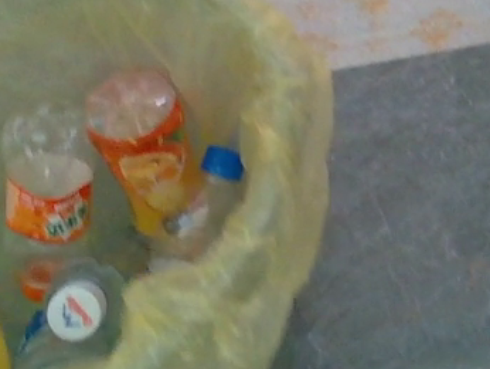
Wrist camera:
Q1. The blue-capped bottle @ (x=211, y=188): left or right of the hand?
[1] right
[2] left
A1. 2

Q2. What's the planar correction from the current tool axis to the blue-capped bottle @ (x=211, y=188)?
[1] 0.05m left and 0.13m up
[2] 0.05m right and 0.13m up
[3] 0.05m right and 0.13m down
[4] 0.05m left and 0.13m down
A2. 4

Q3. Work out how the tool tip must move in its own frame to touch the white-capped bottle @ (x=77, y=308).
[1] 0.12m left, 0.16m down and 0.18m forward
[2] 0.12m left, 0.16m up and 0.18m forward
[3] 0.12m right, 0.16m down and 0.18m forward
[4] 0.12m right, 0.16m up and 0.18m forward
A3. 1

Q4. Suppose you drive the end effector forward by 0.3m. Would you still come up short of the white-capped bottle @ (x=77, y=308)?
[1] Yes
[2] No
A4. 2

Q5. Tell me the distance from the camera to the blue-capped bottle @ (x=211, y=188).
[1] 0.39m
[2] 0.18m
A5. 1

